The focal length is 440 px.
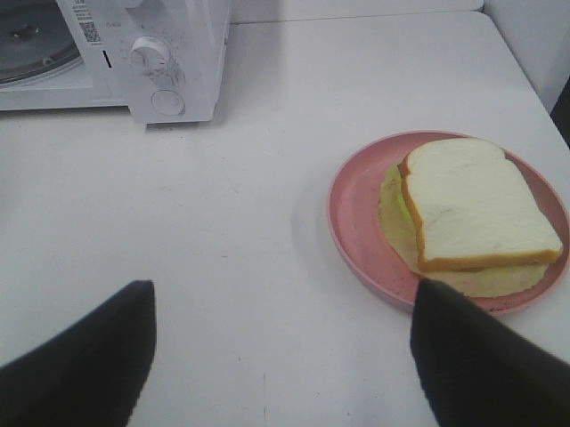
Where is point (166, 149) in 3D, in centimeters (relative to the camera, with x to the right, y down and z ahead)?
(-13.7, -5.4, 51.8)

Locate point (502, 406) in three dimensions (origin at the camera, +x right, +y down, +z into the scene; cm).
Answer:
(3.8, 3.7, 7.9)

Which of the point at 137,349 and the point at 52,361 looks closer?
the point at 52,361

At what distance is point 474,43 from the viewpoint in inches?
24.80

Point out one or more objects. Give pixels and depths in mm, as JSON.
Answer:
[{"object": "plate", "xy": [356, 213], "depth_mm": 435}]

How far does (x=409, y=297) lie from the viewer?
1.237ft

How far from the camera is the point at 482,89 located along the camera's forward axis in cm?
56.3

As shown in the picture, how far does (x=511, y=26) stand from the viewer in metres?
0.618

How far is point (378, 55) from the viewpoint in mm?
619

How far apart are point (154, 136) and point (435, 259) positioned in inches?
13.81

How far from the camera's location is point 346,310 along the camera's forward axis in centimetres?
38.0

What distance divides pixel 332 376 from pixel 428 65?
17.08 inches

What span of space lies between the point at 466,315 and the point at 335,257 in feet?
1.047

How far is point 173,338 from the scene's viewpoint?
372mm

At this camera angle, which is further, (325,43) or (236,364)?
(325,43)

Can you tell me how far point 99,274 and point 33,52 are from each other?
1.089 ft

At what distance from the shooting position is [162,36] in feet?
1.429

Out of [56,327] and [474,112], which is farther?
[474,112]
